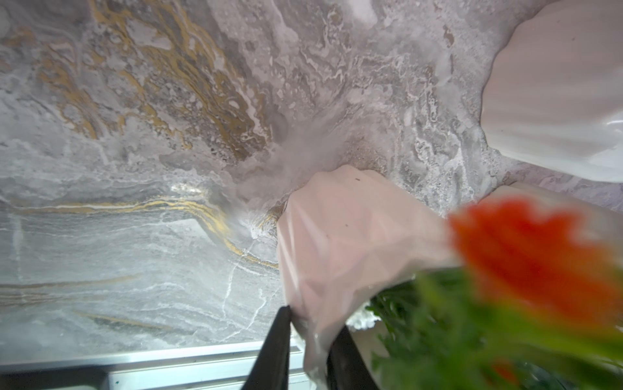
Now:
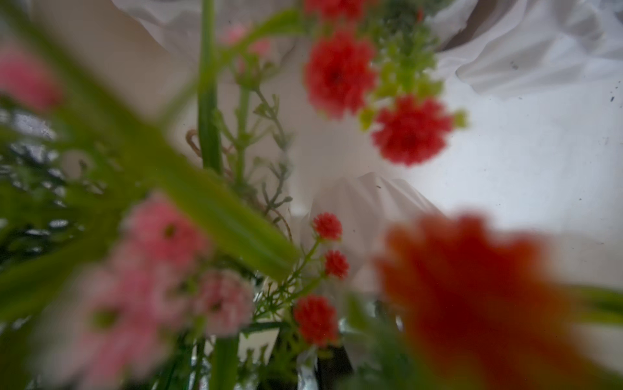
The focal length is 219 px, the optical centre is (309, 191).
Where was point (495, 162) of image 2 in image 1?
out of view
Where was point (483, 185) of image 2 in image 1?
out of view
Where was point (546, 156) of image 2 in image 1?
out of view
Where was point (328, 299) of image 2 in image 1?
moved
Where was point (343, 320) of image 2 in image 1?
moved
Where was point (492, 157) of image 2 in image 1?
out of view
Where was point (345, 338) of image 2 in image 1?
moved
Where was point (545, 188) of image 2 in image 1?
out of view
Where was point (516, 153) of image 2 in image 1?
out of view
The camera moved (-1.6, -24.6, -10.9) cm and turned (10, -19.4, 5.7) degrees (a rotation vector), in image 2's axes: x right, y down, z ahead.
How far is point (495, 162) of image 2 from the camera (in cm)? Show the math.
Same point in image 1: out of view, so can't triangulate
Depth by eye ~ 16.7 cm
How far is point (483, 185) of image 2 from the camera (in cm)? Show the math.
Same point in image 1: out of view, so can't triangulate
Depth by eye ~ 17.2 cm
